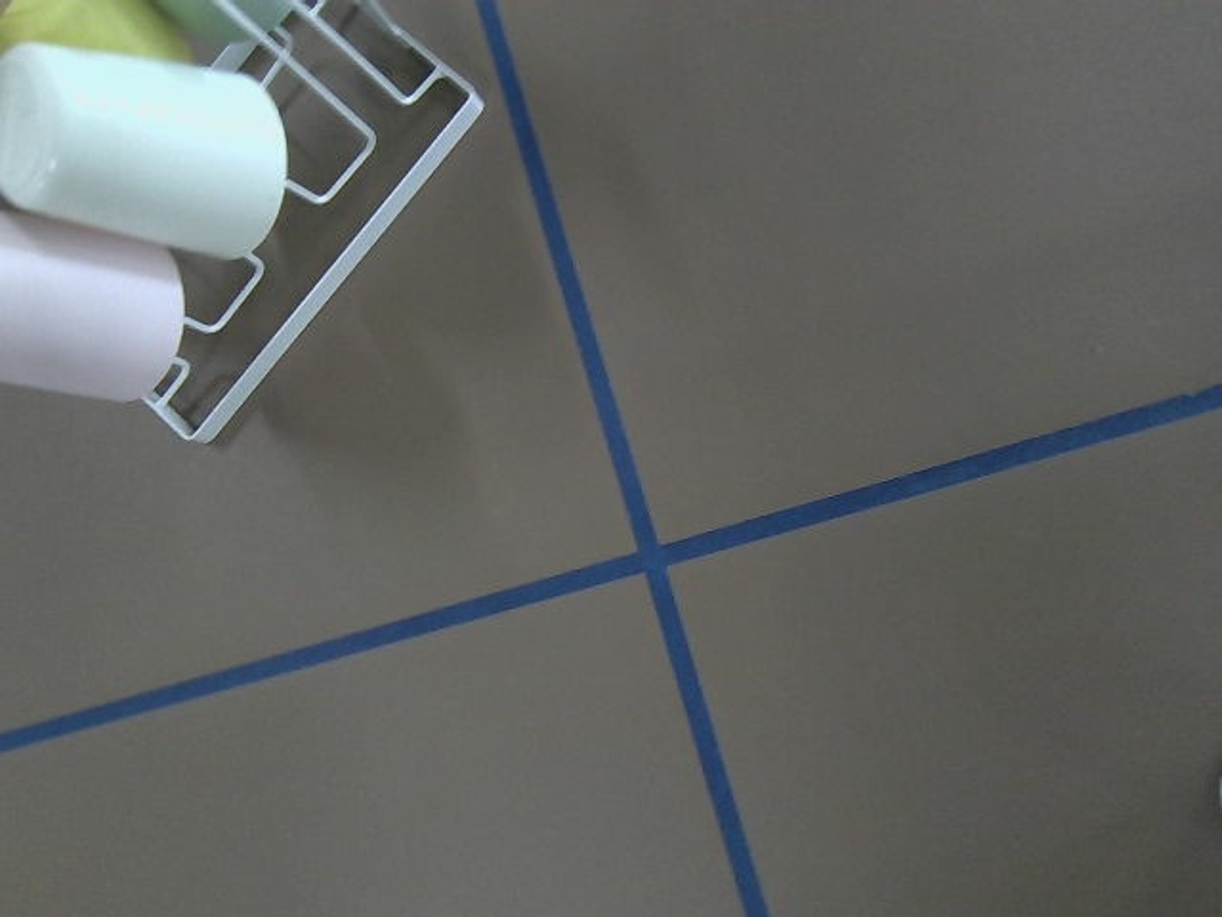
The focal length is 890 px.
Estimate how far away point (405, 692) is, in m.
0.420
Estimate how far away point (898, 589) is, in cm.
37.8
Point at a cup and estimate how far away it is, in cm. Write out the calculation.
Position in the image: (155, 151)
Opposite edges: (123, 233), (153, 61)
Span in the image = √((153 − 123)² + (233 − 61)²) = 175 px
True span ≈ 6.3 cm
Distance = focal length × true span ÷ span in the image = 890 × 6.3 ÷ 175 = 32.0 cm
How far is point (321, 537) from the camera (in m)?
0.435
